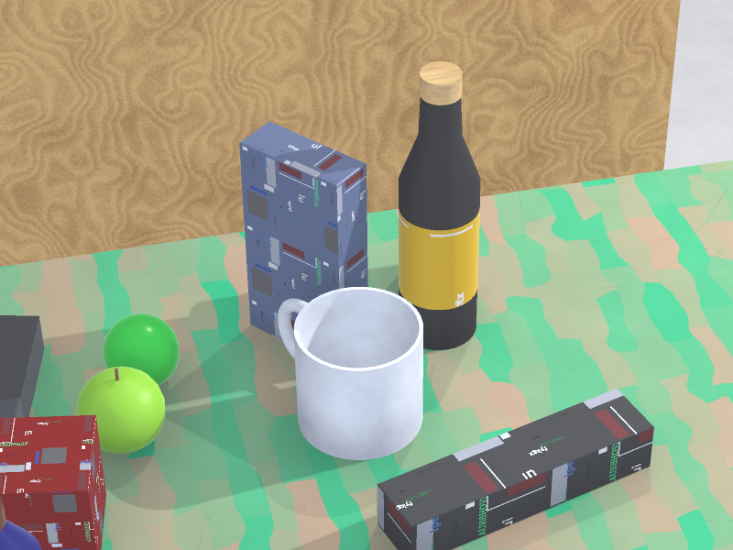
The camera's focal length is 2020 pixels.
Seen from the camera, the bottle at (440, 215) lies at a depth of 1.5 metres.
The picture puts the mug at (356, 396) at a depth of 1.4 metres.
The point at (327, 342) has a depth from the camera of 1.5 metres.
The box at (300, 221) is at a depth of 1.5 metres.
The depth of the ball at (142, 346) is 1.5 metres.
